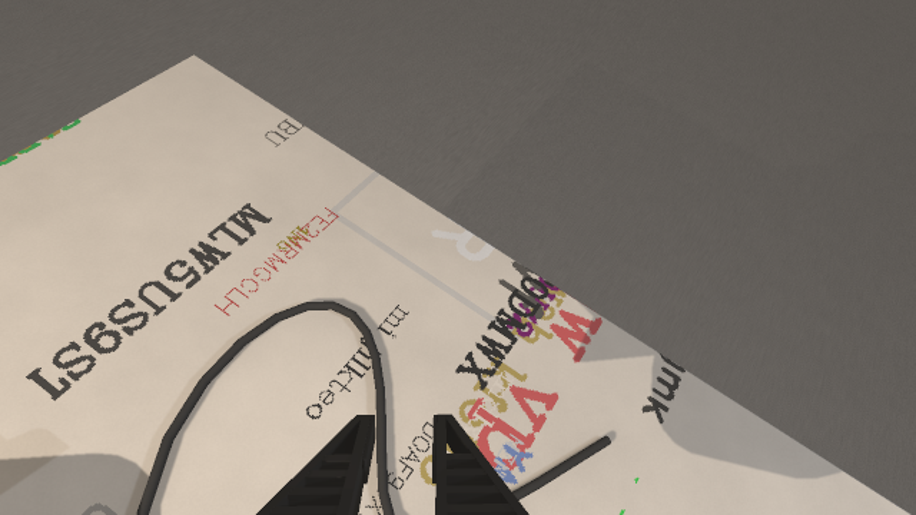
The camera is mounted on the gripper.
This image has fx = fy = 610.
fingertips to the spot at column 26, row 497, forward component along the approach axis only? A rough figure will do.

4 centimeters.

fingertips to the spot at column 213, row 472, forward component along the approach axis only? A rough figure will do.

5 centimeters.

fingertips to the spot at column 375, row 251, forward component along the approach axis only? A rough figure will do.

14 centimeters.

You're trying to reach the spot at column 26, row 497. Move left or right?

Left.

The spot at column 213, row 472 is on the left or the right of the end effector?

Left.

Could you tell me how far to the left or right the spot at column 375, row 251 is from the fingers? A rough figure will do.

2 centimeters left.

